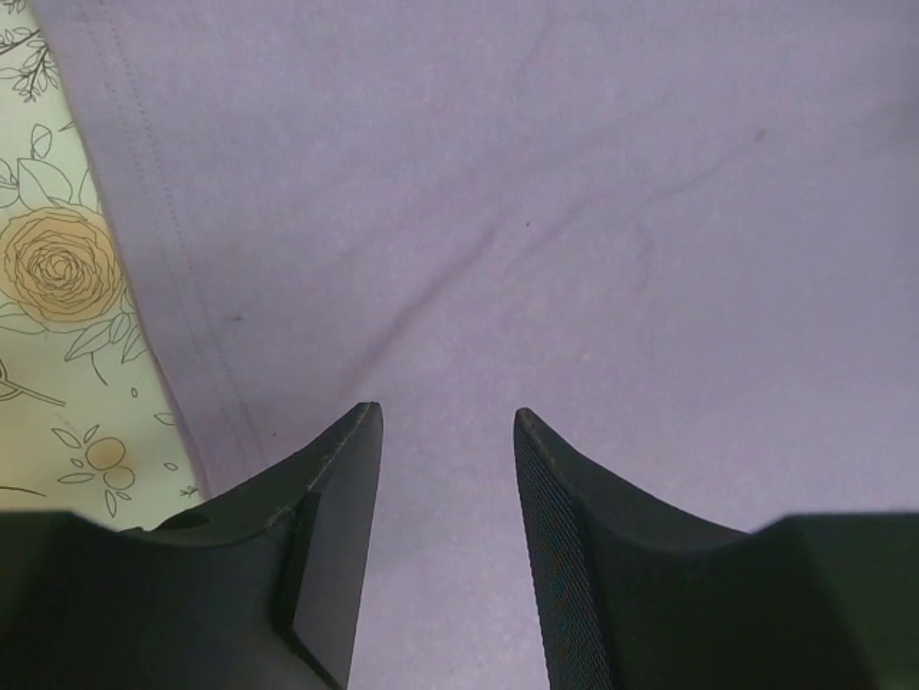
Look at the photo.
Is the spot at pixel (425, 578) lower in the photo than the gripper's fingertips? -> Yes.
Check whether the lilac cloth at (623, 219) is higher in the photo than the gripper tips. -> Yes.
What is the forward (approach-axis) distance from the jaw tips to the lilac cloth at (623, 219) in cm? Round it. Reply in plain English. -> 11 centimetres.
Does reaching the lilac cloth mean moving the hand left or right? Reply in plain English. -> It's right for the lilac cloth.
